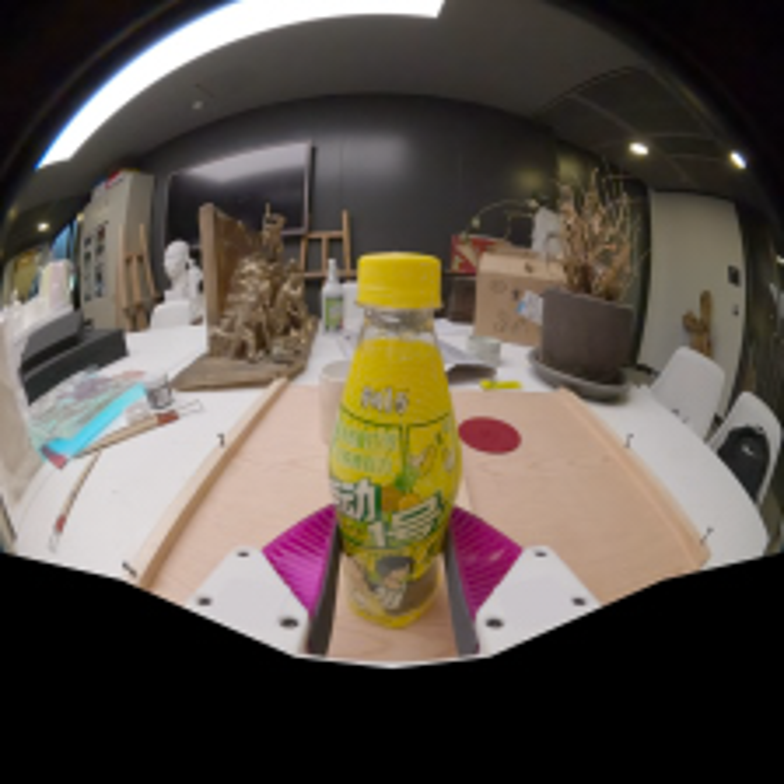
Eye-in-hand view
the yellow bottle near (397, 446), width
(Unit: inches) Leave out the unit.
1.9

